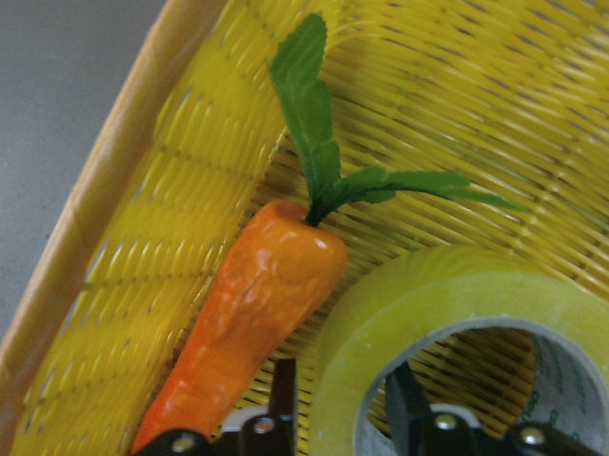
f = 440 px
The camera's distance to the spot at pixel [461, 161] comes out to 17.0 centimetres.
Looking through the camera, the spot at pixel [345, 318] is about 15.1 centimetres away.
From the lens, the spot at pixel [232, 106] is about 13.5 centimetres away.
Measured from the camera, the spot at pixel [34, 371] is 12.1 centimetres away.
The distance between the lens and the spot at pixel [246, 151] is 15.5 centimetres.
